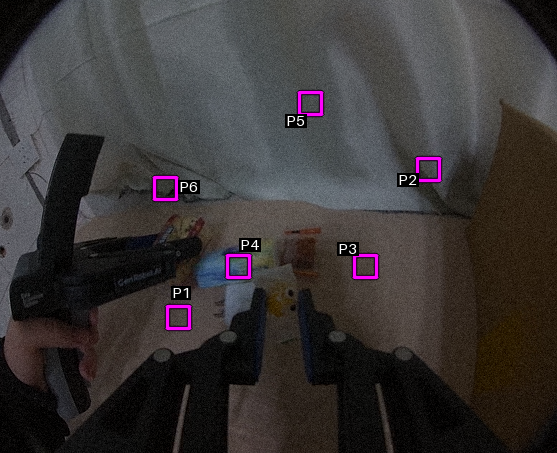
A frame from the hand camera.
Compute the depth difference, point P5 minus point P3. Approximately 30 mm.
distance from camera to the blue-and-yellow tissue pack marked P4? Approximately 173 mm.
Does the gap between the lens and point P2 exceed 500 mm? No.
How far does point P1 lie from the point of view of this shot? Approximately 194 mm.
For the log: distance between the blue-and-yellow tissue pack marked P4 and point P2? Approximately 235 mm.
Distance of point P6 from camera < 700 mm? Yes.
